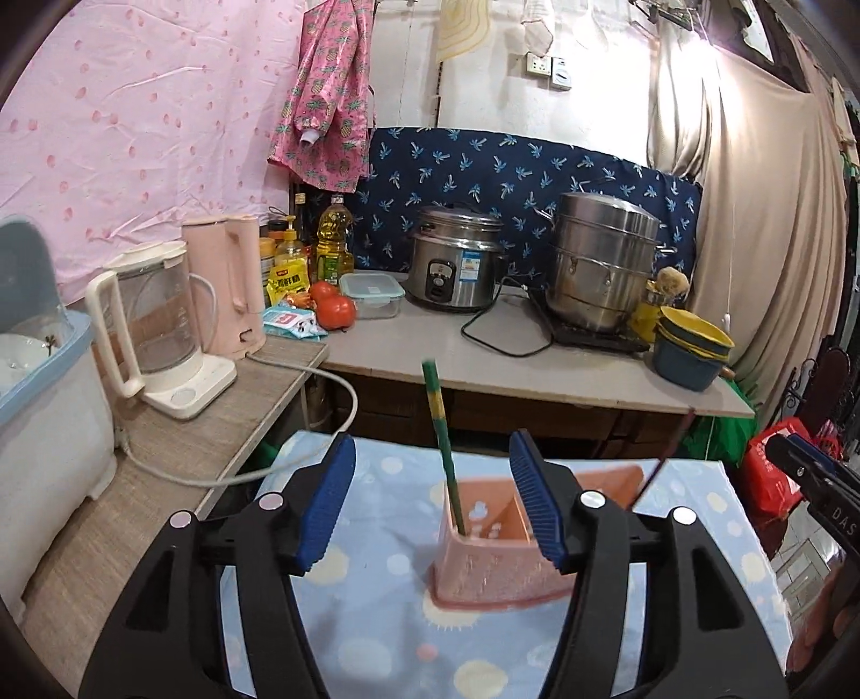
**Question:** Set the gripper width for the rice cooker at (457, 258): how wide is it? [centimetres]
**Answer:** About 25.2 cm.

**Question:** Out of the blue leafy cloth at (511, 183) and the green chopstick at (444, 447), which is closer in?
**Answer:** The green chopstick.

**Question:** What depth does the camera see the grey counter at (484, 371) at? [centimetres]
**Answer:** About 61.6 cm.

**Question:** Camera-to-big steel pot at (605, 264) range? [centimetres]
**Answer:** About 65.4 cm.

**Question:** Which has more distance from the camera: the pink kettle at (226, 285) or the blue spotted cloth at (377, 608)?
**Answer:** The pink kettle.

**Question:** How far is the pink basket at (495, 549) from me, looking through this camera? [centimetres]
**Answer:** About 19.1 cm.

